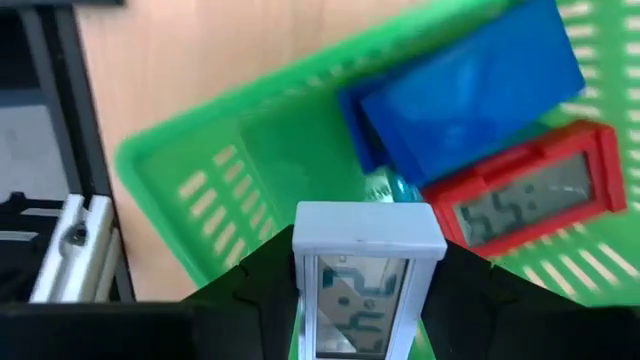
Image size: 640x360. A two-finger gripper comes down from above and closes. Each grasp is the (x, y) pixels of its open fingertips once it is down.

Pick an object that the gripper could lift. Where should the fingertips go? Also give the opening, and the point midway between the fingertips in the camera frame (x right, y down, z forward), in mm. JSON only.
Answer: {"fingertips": [[143, 251], [226, 204]], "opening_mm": 49, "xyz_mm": [-60, 20, 140]}

